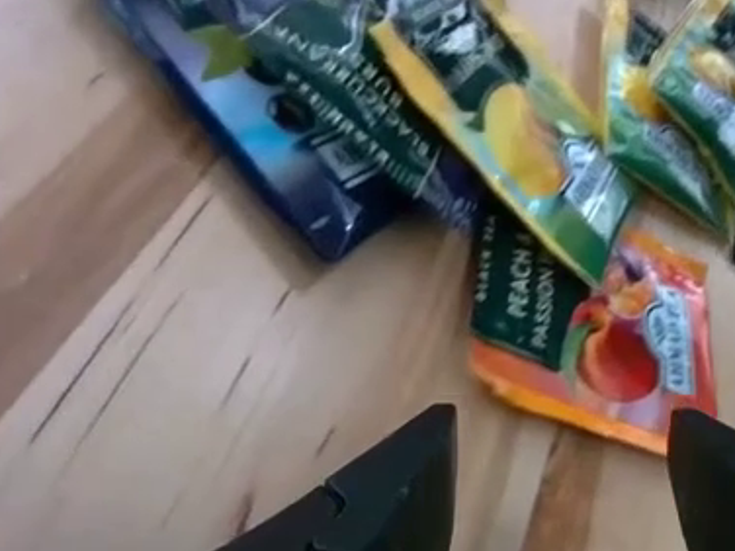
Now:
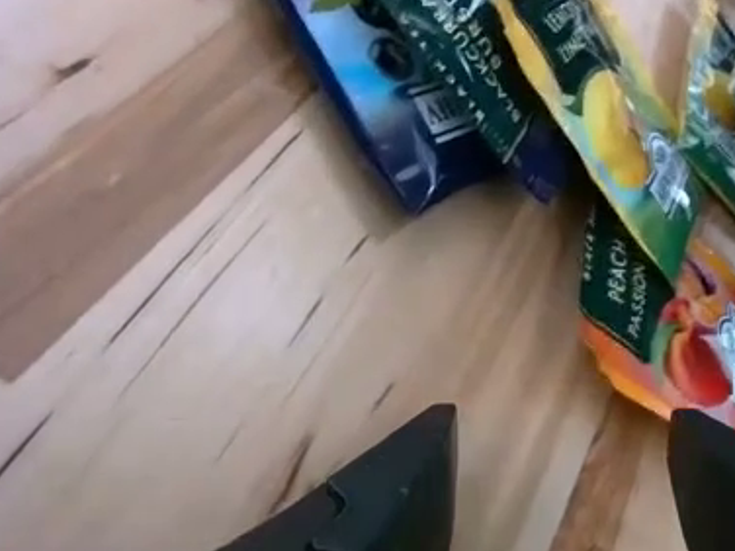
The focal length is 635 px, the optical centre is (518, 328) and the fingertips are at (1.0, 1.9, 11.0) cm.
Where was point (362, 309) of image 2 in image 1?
[294, 360]
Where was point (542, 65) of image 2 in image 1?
[435, 88]
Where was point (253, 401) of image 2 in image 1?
[191, 468]
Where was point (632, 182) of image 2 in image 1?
[543, 190]
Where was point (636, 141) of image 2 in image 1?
[548, 149]
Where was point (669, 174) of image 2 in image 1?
[589, 178]
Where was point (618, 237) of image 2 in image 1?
[521, 247]
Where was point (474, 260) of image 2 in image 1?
[402, 297]
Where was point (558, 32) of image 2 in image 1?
[453, 53]
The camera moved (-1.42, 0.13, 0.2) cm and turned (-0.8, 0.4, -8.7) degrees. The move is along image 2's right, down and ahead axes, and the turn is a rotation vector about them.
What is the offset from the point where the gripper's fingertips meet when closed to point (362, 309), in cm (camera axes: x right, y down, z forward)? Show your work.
Same point in image 1: (294, 360)
Lens distortion: small
With the camera's turn undone = (294, 360) rotated by (0.8, -0.4, 8.7) degrees = (287, 317)
Parallax in x = 287 - 362 = -75 px
Pixels from centre = 287 - 518 = -231 px
Depth = (focal length * move right - pixels from centre * move ahead) / parallax = (635 * (-1.42) - (-231) * 0.2) / (-75) = (-901.7 - (-46.2)) / (-75) = -855.5 / (-75) = 11.4 cm
Right of the camera = (x - centre x) * depth / focal length = (362 - 518) * 11.4 / 635 = -2.8 cm
Down from the camera = (y - centre y) * depth / focal length = (309 - 328) * 11.4 / 635 = -0.3 cm
Offset = (right, down, depth) - fingertips = (-2.8, -0.3, 11.4) - (1.0, 1.9, 11.0) = (-3.8, -2.2, 0.4) cm
Between the fingers? no
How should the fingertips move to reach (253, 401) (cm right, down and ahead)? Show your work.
Same point in image 1: (191, 468)
Lens distortion: small
With the camera's turn undone = (191, 468) rotated by (0.8, -0.4, 8.7) degrees = (169, 408)
Parallax in x = 169 - 253 = -84 px
Pixels from centre = 169 - 518 = -349 px
Depth = (focal length * move right - pixels from centre * move ahead) / parallax = (635 * (-1.42) - (-349) * 0.2) / (-84) = (-901.7 - (-69.8)) / (-84) = -831.9 / (-84) = 9.9 cm
Right of the camera = (x - centre x) * depth / focal length = (253 - 518) * 9.9 / 635 = -4.1 cm
Down from the camera = (y - centre y) * depth / focal length = (401 - 328) * 9.9 / 635 = 1.1 cm
Offset = (right, down, depth) - fingertips = (-4.1, 1.1, 9.9) - (1.0, 1.9, 11.0) = (-5.1, -0.8, -1.1) cm
Between the fingers? no
